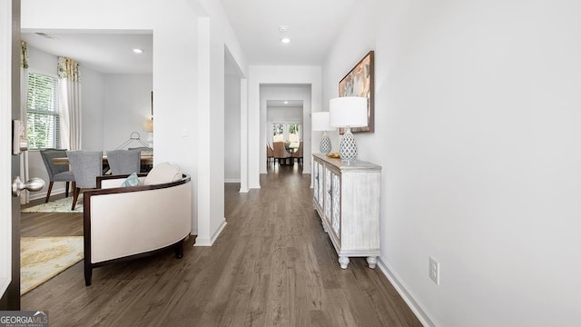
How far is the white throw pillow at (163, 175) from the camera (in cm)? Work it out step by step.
Edge pixels: (144, 180), (182, 174)
True span ≈ 34.6 cm
Span in pixels = √((182 − 144)² + (180 − 174)²) = 38 px
Focal length ≈ 270 px
Depth = focal length × true span / span in pixels = 270 × 34.6 / 38 = 245.8 cm
